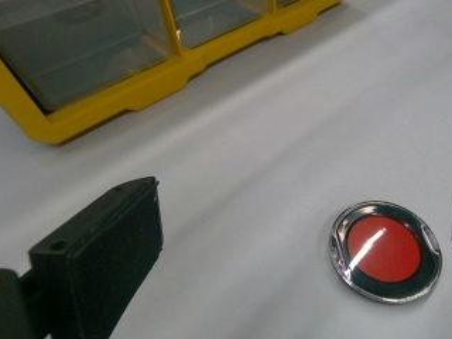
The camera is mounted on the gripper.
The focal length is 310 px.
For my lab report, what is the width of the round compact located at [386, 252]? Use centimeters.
6.2
